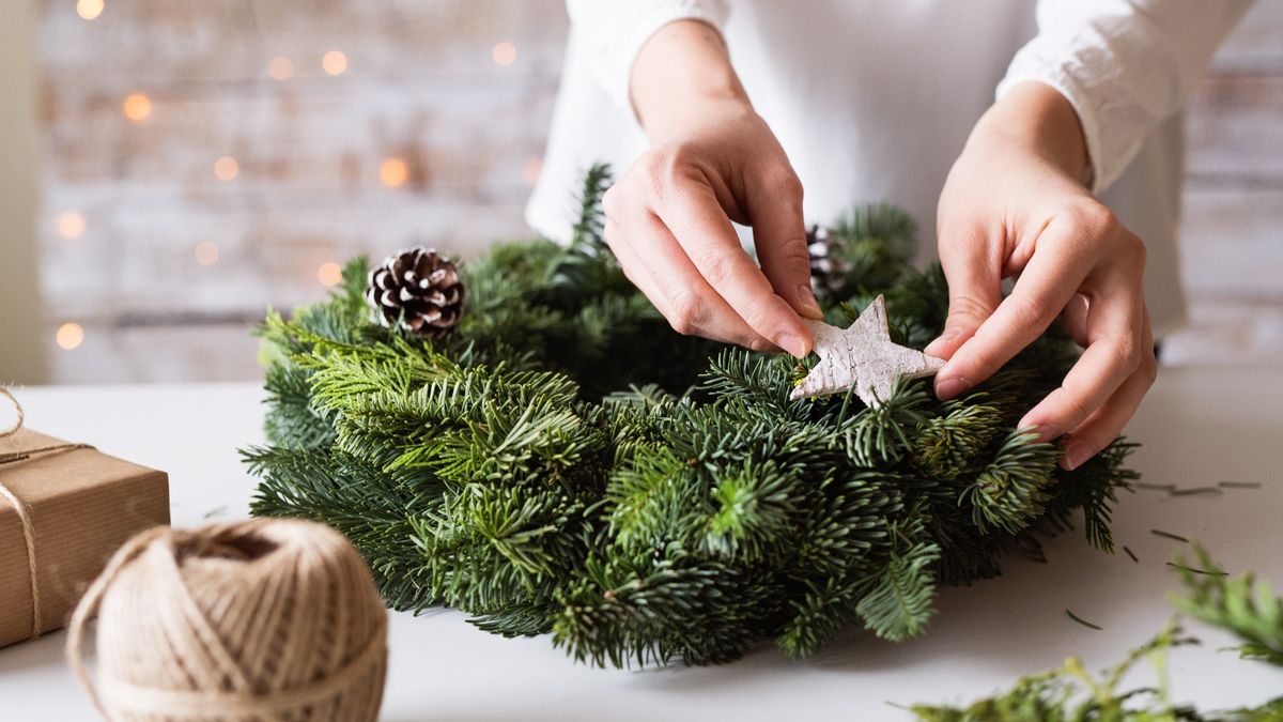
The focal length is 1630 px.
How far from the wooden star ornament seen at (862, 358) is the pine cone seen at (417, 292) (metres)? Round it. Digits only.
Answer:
0.23
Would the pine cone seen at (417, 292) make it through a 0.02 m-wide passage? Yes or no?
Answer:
No.
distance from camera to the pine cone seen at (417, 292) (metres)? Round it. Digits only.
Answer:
0.77
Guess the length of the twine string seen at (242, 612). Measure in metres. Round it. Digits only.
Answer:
0.10
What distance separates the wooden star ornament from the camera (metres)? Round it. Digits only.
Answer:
0.66
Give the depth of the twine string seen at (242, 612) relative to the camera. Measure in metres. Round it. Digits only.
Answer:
0.52
